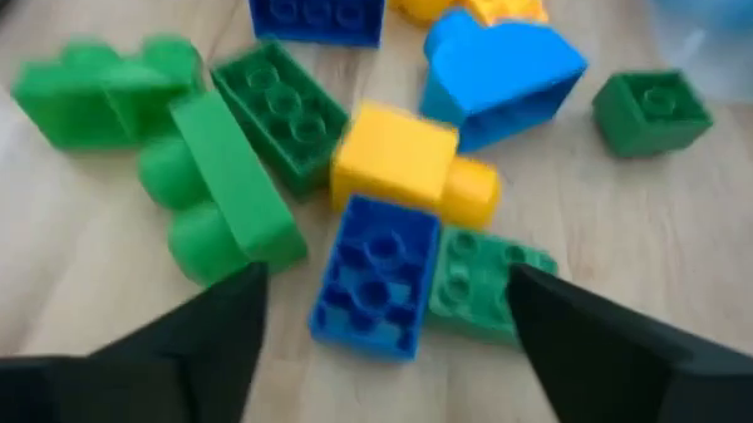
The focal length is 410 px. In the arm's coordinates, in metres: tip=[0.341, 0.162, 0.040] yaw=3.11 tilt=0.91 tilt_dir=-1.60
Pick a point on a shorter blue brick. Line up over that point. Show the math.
Shorter blue brick: pixel (314, 11)
Spot straight below the gripper: (389, 295)
Offset right in the image ≈ -0.028 m
Offset up in the image ≈ 0.137 m
Image right, in the arm's axes = (cos(yaw), sin(yaw)) = (cos(3.11), sin(3.11)) = (-1.000, 0.032)
Image up, in the arm's axes = (-sin(yaw), cos(yaw)) = (-0.032, -1.000)
Move = offset right × image right + offset up × image up = -0.028 × (-1.000, 0.032) + 0.137 × (-0.032, -1.000) = (0.024, -0.138) m
Target = tip + move = (0.341, 0.162) + (0.024, -0.138) = (0.365, 0.024) m
Length of the move = √(0.024² + (-0.138)²) = 0.140 m
Lined up before the move (within 0.02 m)? 0.140 ≥ 0.02, so no
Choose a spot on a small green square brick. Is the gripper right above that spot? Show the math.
Small green square brick: pixel (467, 308)
Spot straight below the gripper: (389, 295)
Offset right in the image ≈ 0.025 m
Offset up in the image ≈ -0.001 m
Image right, in the arm's axes = (cos(yaw), sin(yaw)) = (cos(3.11), sin(3.11)) = (-1.000, 0.032)
Image up, in the arm's axes = (-sin(yaw), cos(yaw)) = (-0.032, -1.000)
Move = offset right × image right + offset up × image up = 0.025 × (-1.000, 0.032) + (-0.001) × (-0.032, -1.000) = (-0.025, 0.002) m
Target = tip + move = (0.341, 0.162) + (-0.025, 0.002) = (0.316, 0.164) m
Length of the move = √((-0.025)² + 0.002²) = 0.025 m
Lined up (within 0.02 m)? 0.025 ≥ 0.02, so no
